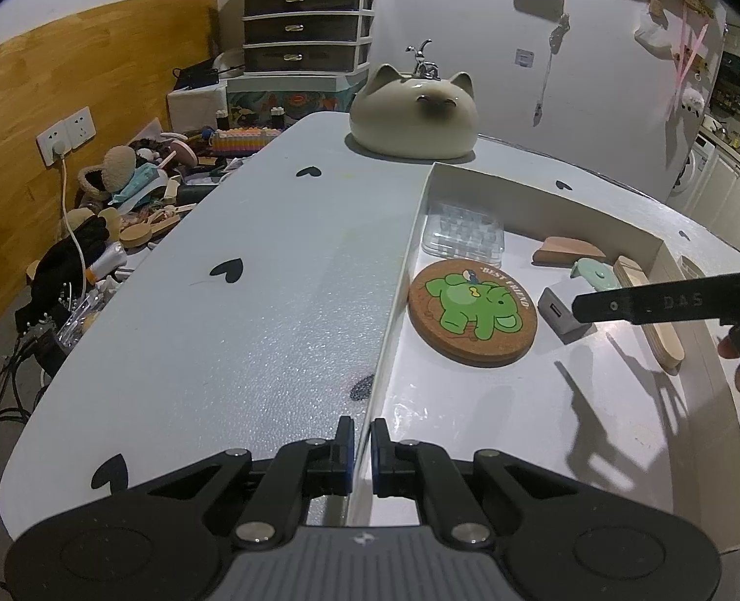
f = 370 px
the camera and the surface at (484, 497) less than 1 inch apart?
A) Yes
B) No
B
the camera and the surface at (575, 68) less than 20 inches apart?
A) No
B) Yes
A
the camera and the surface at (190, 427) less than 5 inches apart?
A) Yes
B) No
B
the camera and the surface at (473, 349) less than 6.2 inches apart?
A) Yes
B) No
B
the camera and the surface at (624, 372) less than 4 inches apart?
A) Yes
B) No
B
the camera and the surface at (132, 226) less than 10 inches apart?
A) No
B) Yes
A
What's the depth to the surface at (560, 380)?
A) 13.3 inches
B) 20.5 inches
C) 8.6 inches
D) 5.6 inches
C
